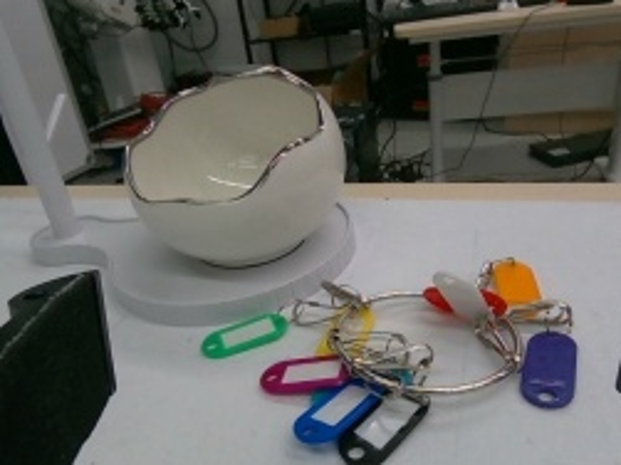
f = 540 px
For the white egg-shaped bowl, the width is 125 mm.
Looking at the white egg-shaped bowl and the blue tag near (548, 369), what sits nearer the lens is the blue tag.
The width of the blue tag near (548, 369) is 21 mm.
